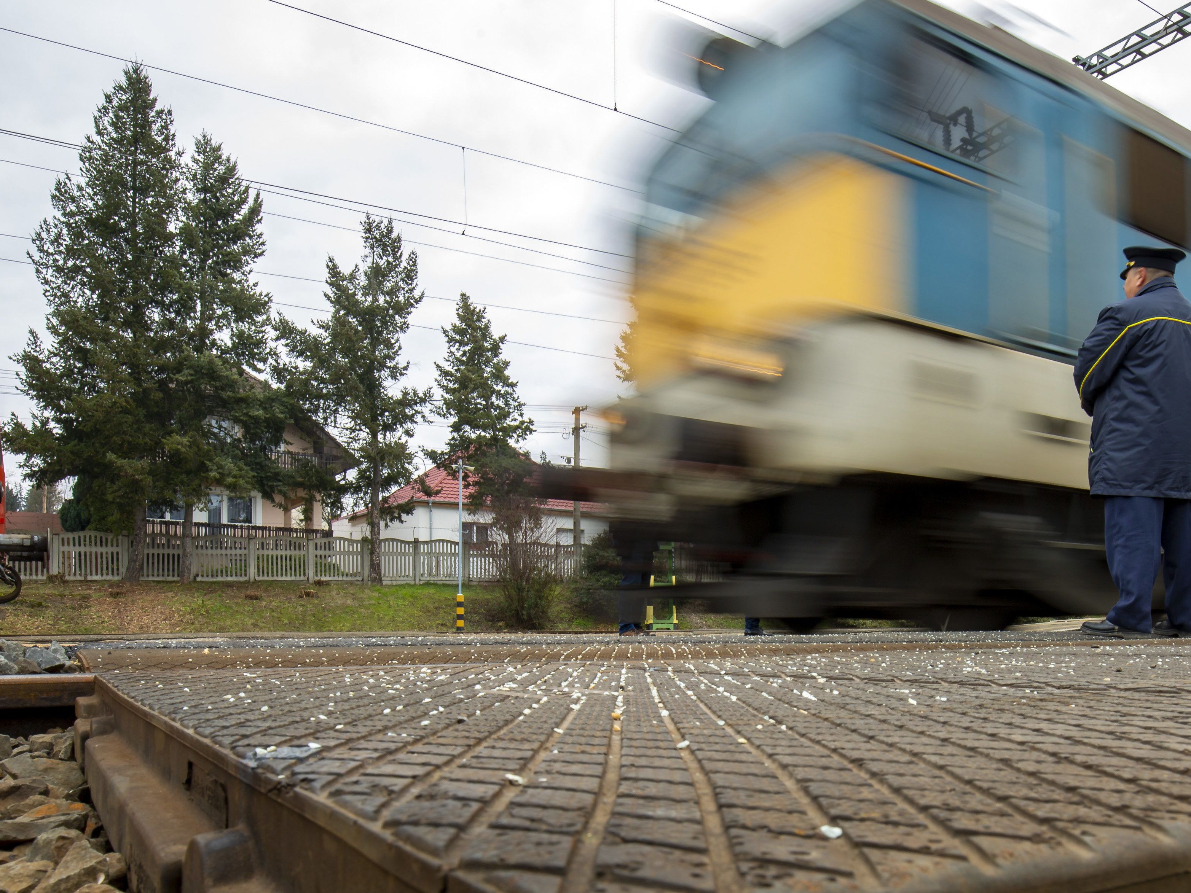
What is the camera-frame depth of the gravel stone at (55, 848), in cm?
157.8
